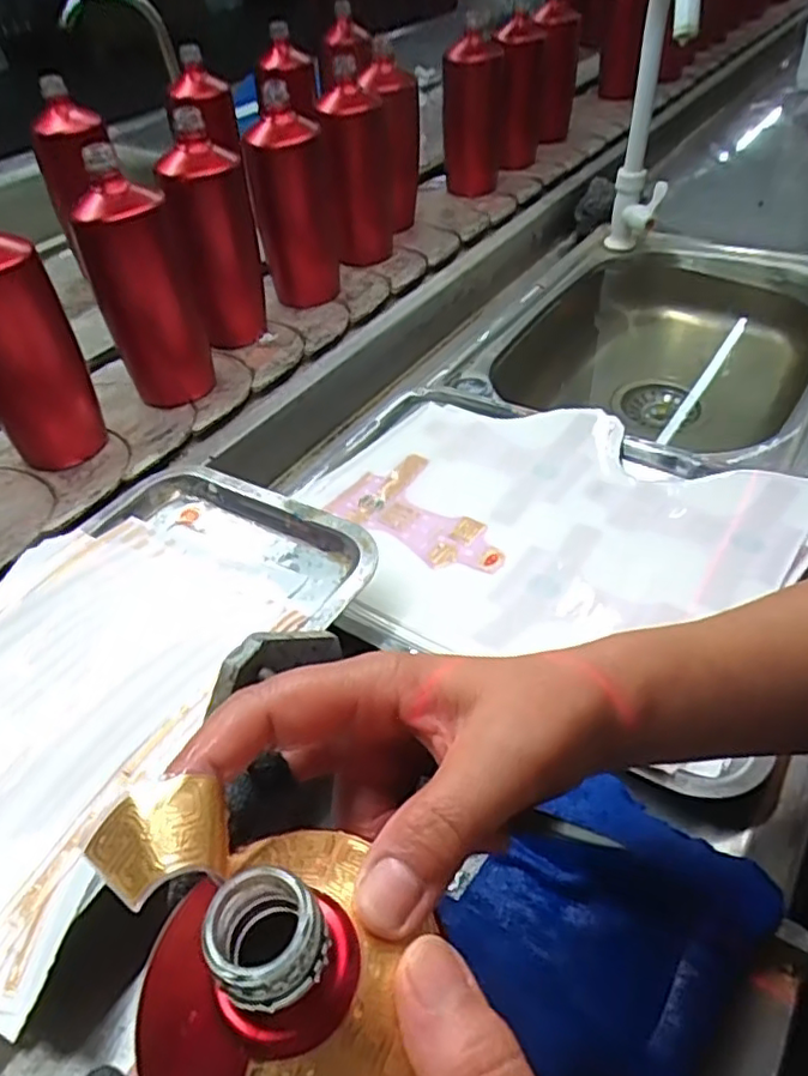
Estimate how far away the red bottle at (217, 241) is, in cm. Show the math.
Opposite edges: (177, 108), (255, 343)
Physical size ~ 24.3 cm
Size in the image = sqrt((255 - 177)**2 + (343 - 108)**2) = 248 px
Focal length ~ 710 px
Distance = focal length * physical size / size in the image = 710 * 24.3 / 248 = 69.6 cm
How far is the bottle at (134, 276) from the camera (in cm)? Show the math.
Opposite edges: (96, 142), (180, 406)
Physical size ~ 24.4 cm
Size in the image = sqrt((180 - 96)**2 + (406 - 142)**2) = 277 px
Distance = focal length * physical size / size in the image = 710 * 24.4 / 277 = 62.5 cm
